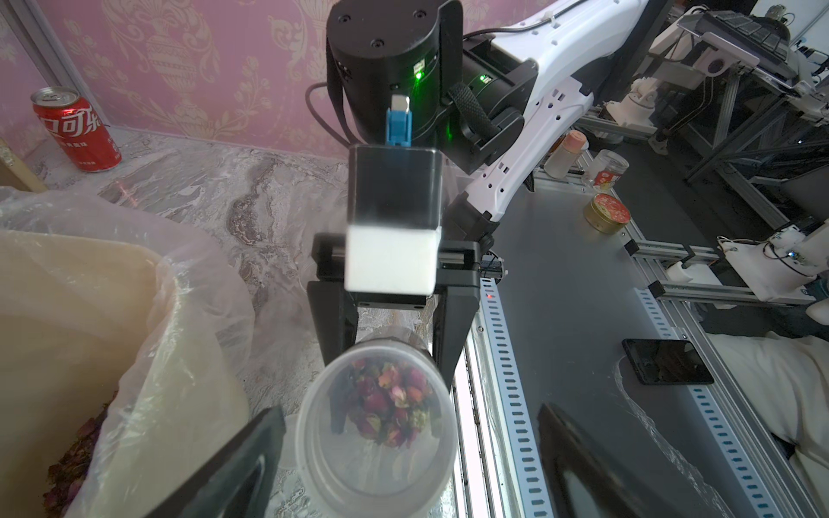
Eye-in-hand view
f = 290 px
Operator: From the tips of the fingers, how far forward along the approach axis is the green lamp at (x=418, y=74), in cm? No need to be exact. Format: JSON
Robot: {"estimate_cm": 11}
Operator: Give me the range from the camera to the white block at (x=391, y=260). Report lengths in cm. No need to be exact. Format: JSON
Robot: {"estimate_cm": 9}
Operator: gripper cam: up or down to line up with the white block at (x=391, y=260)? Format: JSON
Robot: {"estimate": "up"}
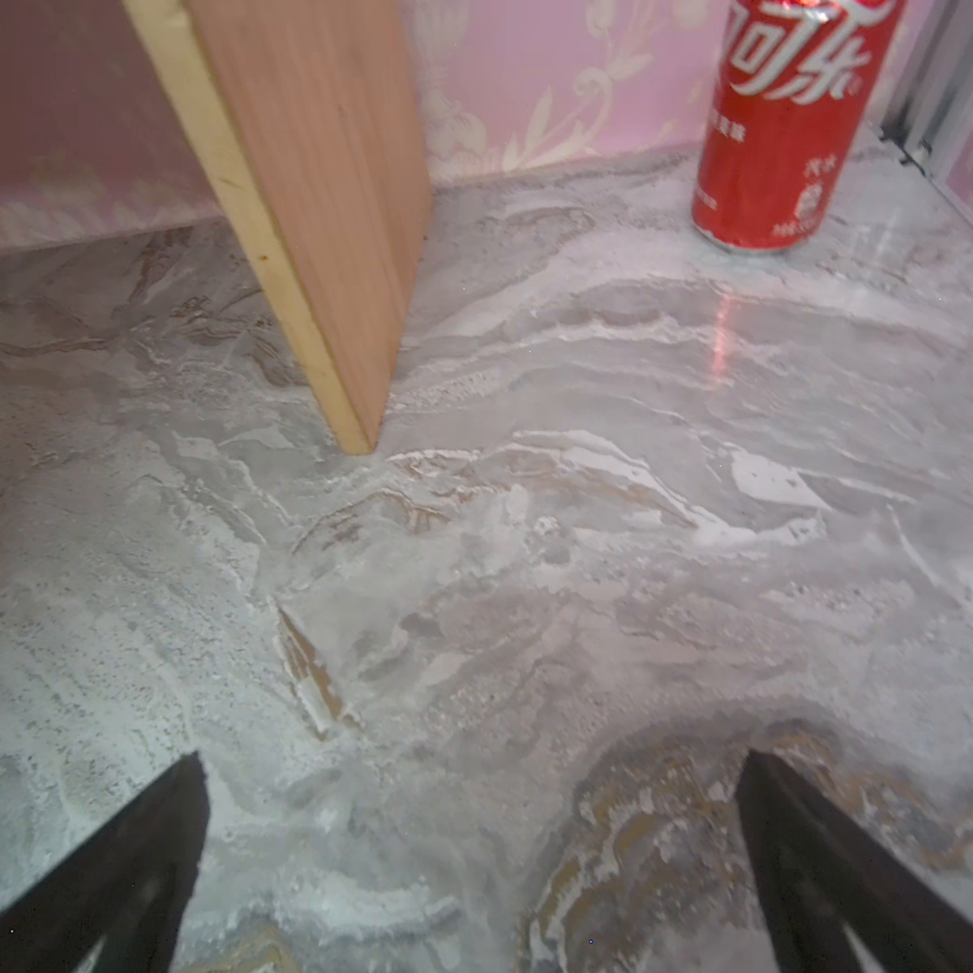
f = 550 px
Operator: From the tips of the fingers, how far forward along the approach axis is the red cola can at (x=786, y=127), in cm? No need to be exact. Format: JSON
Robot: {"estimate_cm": 22}
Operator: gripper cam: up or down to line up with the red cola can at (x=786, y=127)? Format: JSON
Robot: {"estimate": "up"}
